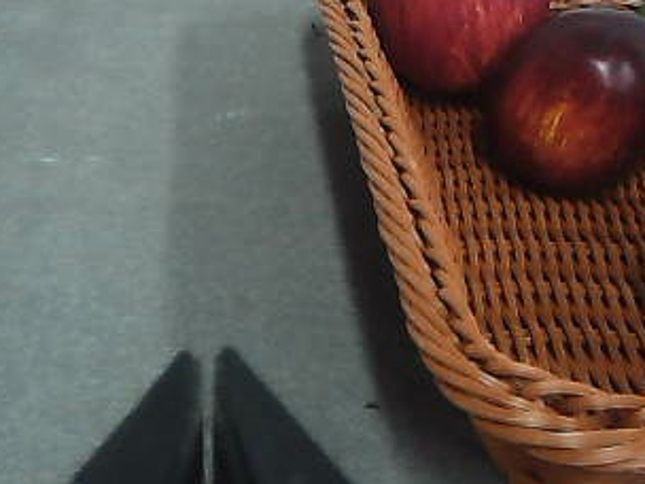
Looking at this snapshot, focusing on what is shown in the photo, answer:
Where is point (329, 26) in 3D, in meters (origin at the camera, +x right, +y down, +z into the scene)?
(0.003, -0.076, 0.339)

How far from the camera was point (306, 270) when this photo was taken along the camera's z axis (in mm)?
321

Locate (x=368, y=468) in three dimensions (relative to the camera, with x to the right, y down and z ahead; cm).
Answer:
(1.1, 5.8, 26.0)

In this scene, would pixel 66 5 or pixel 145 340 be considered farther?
pixel 66 5

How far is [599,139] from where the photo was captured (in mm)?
327

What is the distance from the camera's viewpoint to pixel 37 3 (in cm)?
46.4

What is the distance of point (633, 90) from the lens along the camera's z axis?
324 mm

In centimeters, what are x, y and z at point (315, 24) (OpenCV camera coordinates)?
(-0.3, -10.7, 47.1)

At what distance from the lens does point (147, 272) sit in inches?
12.30

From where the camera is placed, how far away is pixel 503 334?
29.3cm

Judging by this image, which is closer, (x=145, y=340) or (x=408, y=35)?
(x=145, y=340)

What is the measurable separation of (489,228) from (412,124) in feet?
0.217

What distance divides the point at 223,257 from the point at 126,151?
0.074m

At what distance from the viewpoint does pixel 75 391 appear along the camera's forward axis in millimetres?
270

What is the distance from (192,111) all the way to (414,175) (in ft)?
0.514

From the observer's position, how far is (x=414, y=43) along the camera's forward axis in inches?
14.70

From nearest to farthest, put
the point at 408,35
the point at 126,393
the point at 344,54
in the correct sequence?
the point at 126,393 → the point at 344,54 → the point at 408,35

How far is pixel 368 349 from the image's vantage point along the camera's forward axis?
295mm

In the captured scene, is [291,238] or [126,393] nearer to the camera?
[126,393]

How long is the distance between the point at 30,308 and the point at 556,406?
0.532 ft

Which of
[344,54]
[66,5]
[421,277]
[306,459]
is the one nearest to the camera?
[306,459]

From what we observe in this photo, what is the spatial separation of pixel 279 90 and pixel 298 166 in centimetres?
6.0

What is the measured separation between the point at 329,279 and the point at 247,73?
143 mm
